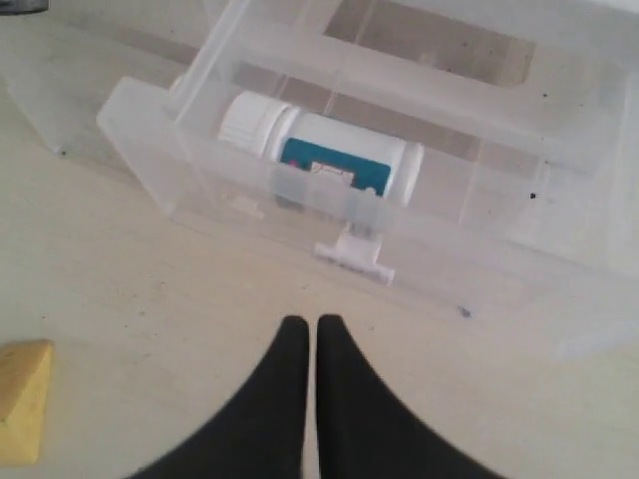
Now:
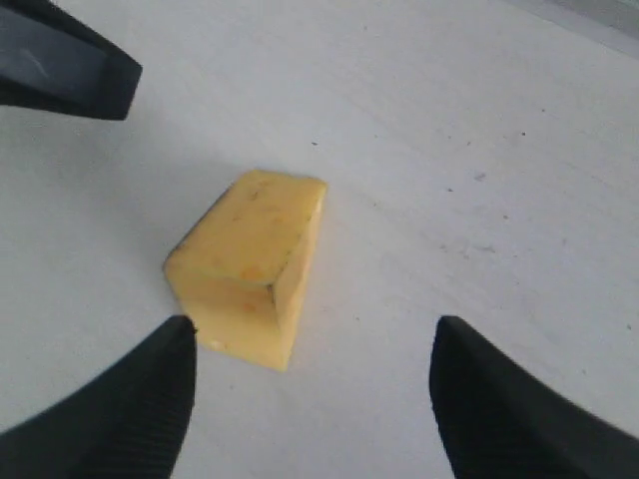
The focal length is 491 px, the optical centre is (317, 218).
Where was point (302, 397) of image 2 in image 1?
[49, 474]
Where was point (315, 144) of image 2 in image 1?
[43, 317]
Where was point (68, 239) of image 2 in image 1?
out of view
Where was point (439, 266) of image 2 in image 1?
[122, 373]
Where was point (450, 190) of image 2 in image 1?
[126, 326]
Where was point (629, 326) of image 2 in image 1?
[219, 376]
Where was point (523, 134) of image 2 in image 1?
[163, 283]
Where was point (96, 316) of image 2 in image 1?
out of view
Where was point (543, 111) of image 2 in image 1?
[173, 267]
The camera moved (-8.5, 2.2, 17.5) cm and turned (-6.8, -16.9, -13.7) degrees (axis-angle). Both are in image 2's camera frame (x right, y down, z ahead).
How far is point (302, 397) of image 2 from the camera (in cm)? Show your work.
Match in image 1: (49, 474)
Lens distortion: small
Without the rotation = (49, 474) rotated by (6.8, 16.9, 13.7) degrees = (184, 337)
Parallax in x = 184 − 302 = -118 px
Pixels from centre = 184 − 317 = -133 px
Depth = (focal length × move right − pixels from centre × move ahead) ÷ parallax = (491 × (-8.5) − (-133) × 17.5) ÷ (-118) = (-4173.5 − (-2327.5)) ÷ (-118) = -1846 ÷ (-118) = 15.6 cm
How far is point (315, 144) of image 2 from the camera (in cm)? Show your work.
Match in image 1: (43, 317)
Lens distortion: small
Without the rotation = (43, 317) rotated by (6.8, 16.9, 13.7) degrees = (204, 207)
Parallax in x = 204 − 315 = -111 px
Pixels from centre = 204 − 317 = -113 px
Depth = (focal length × move right − pixels from centre × move ahead) ÷ parallax = (491 × (-8.5) − (-113) × 17.5) ÷ (-111) = (-4173.5 − (-1977.5)) ÷ (-111) = -2196 ÷ (-111) = 19.8 cm
